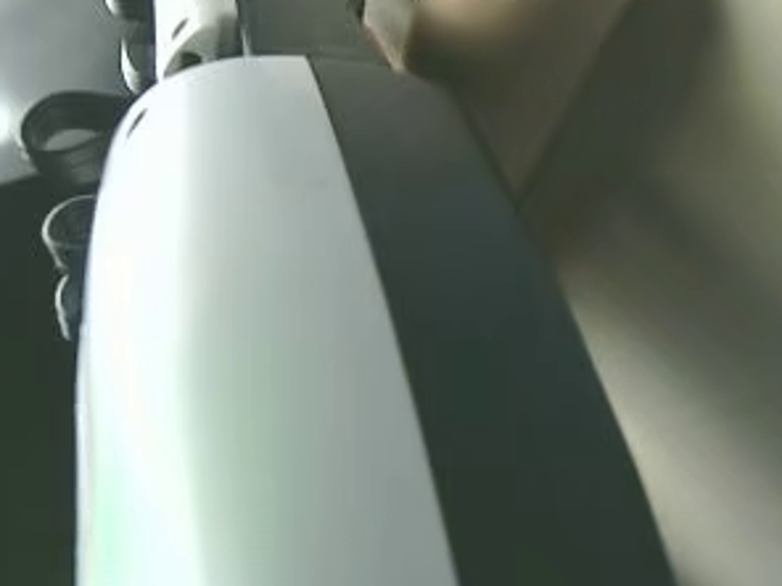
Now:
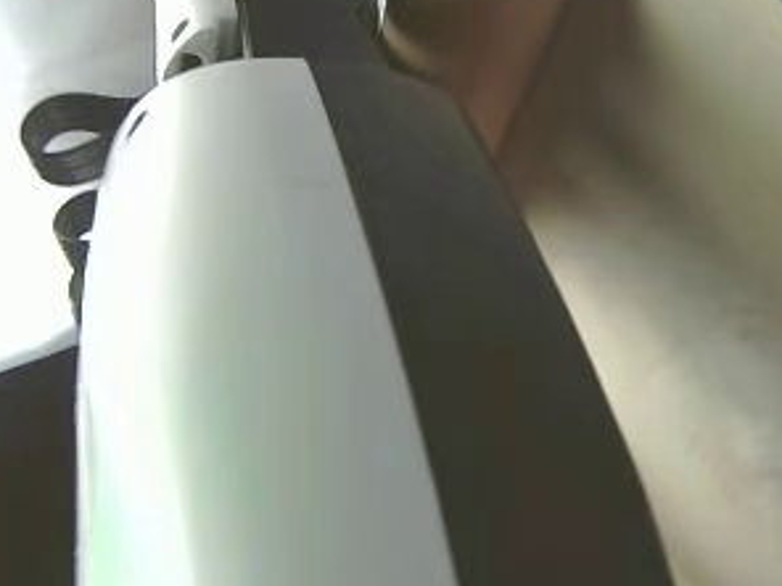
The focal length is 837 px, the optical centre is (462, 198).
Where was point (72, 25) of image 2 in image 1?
out of view
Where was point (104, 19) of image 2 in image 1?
out of view
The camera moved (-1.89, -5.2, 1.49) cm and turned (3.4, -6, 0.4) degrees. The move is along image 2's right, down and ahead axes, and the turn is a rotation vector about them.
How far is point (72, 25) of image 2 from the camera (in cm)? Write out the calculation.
In image 1: out of view, so can't triangulate
Depth by eye ~ 27.9 cm
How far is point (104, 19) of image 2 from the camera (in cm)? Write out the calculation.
In image 1: out of view, so can't triangulate
Depth by eye ~ 28.3 cm
